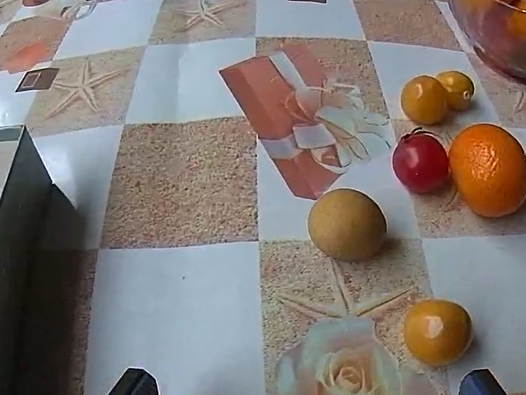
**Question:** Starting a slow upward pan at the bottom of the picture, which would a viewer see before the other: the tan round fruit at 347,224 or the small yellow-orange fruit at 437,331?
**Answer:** the small yellow-orange fruit

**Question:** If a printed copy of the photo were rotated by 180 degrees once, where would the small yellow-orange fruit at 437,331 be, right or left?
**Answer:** left

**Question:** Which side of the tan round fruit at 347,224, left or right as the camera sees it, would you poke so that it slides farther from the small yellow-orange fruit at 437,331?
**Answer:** right

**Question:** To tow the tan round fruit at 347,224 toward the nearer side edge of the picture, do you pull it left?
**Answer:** no

